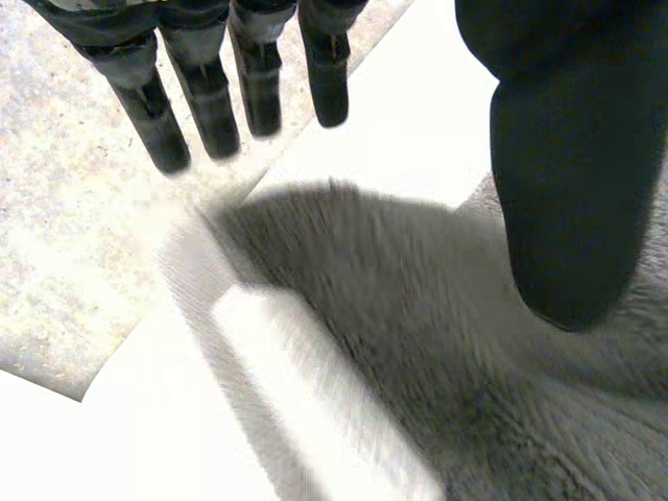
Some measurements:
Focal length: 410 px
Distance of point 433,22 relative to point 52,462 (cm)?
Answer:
~65.1 cm
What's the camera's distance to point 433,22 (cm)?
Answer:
~48.7 cm
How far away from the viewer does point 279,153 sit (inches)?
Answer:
~22.5 in
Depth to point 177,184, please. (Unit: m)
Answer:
~0.531 m
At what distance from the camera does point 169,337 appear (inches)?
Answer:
~17.8 in
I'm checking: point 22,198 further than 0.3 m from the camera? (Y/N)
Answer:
Y
